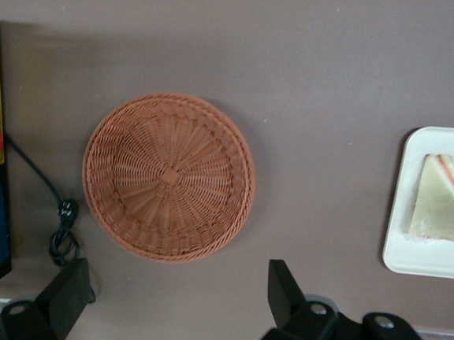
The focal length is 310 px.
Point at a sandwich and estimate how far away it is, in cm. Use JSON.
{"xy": [432, 210], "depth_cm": 52.8}
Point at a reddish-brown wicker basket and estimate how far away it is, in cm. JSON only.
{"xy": [167, 175], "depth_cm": 54.8}
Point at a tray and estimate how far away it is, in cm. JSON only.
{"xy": [415, 260], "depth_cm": 55.0}
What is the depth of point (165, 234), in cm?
56.8
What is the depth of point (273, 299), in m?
0.135
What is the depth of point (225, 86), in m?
0.522
